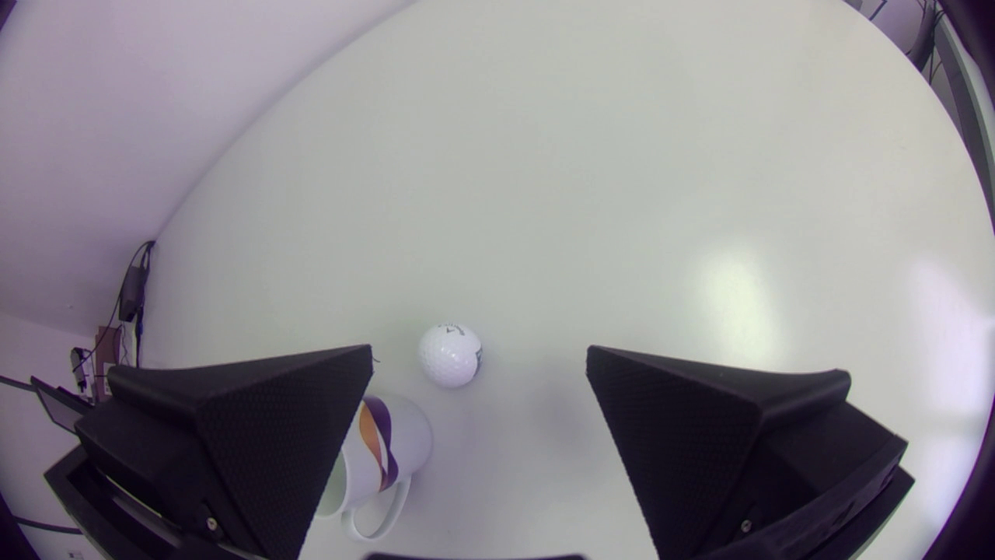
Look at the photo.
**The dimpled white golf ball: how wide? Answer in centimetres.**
4.1 cm

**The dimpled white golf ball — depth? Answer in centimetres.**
21.6 cm

